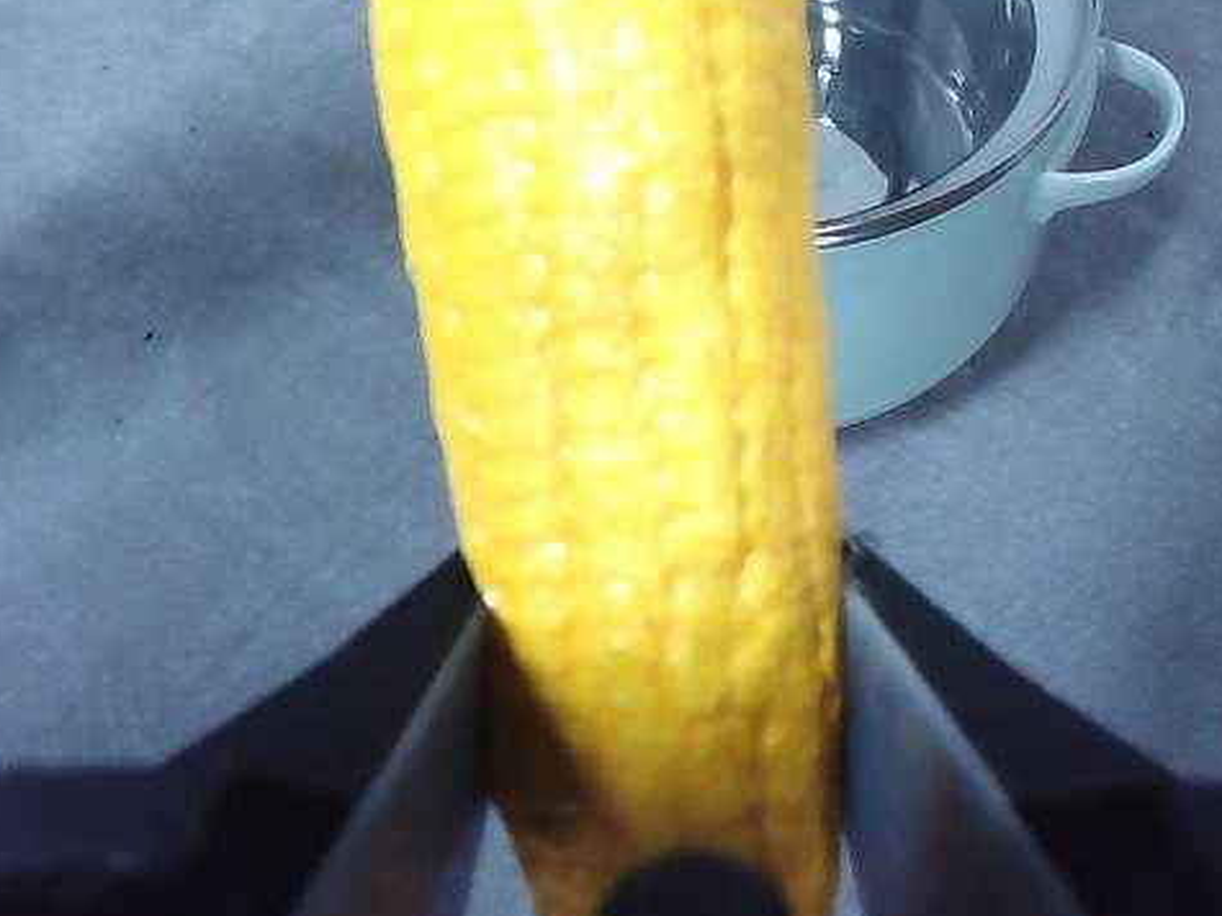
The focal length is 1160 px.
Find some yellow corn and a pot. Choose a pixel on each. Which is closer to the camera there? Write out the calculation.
Yellow corn: pixel (621, 312), depth ~ 9.7 cm
Pot: pixel (981, 248), depth ~ 38.0 cm
Comparison: 9.7 < 38.0
Closer: yellow corn
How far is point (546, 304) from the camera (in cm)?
9.8
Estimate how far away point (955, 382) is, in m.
0.468
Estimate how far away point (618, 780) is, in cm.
10.3
